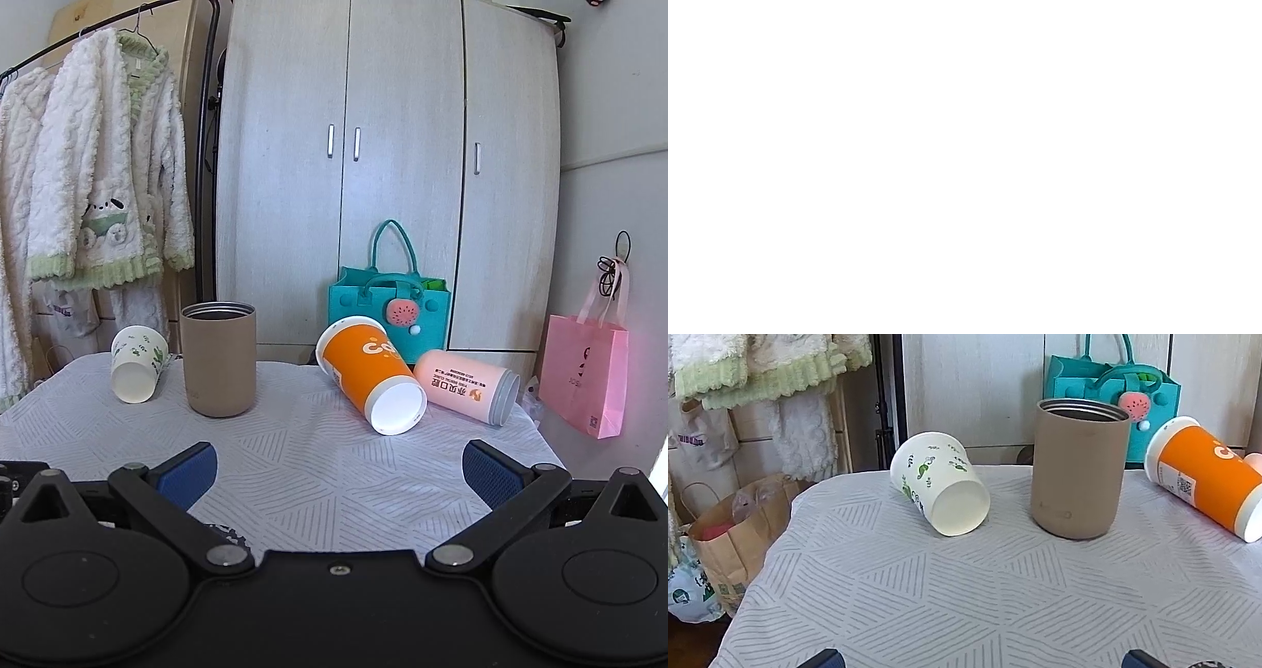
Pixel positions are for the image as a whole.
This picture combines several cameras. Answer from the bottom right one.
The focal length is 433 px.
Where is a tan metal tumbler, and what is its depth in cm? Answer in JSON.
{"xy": [1076, 468], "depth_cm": 31.9}
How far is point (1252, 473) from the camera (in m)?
0.34
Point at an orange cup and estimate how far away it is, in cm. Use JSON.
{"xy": [1211, 478], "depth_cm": 36.2}
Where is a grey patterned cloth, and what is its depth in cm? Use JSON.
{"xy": [974, 601], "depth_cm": 28.7}
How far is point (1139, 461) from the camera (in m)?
0.93
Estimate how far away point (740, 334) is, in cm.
48.8
